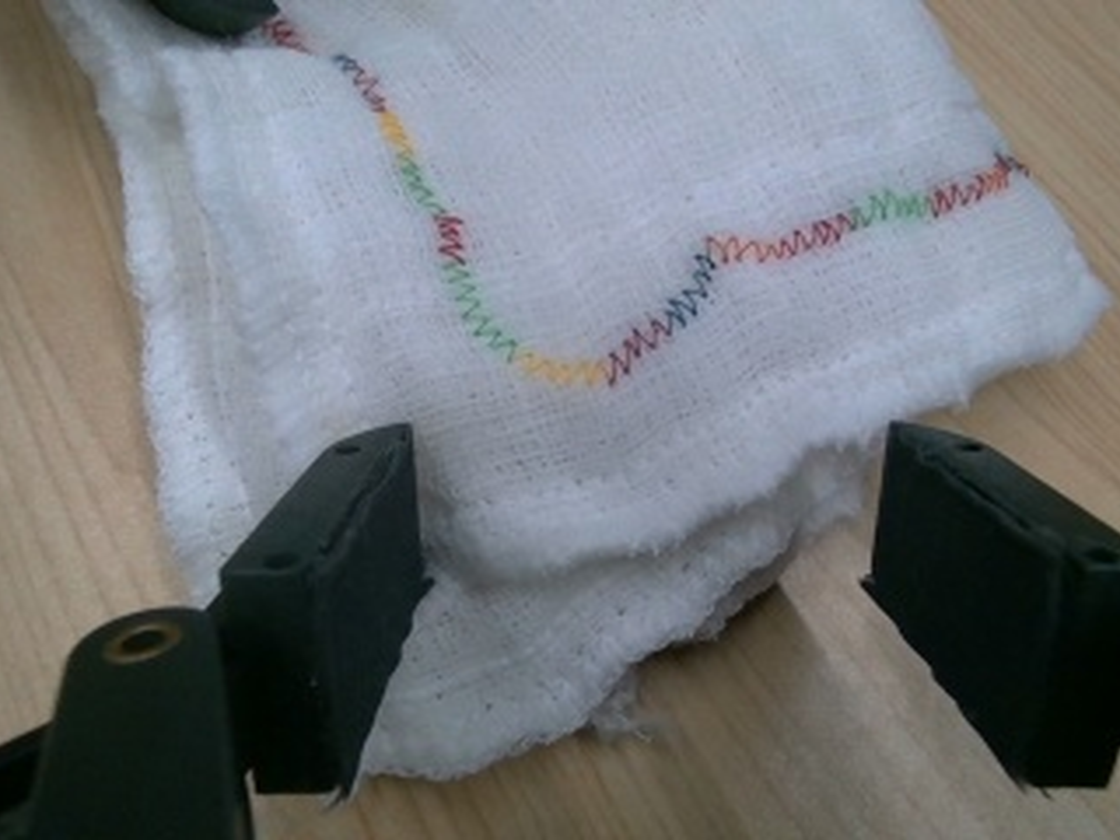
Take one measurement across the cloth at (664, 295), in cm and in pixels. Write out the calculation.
Physical span: about 14.2 cm
Opposite edges: (148, 411), (1053, 209)
Span in the image = sqrt((1053 - 148)^2 + (411 - 209)^2) = 927 px
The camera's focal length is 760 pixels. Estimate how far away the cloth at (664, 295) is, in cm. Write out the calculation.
Depth = focal length * physical span / span in the image = 760 * 14.2 / 927 = 11.6 cm
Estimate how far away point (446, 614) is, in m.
0.094
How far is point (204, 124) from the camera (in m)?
0.109
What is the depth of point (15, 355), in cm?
12.1
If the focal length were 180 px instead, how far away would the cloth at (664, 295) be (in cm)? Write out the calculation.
Depth = focal length * physical span / span in the image = 180 * 14.2 / 927 = 2.8 cm
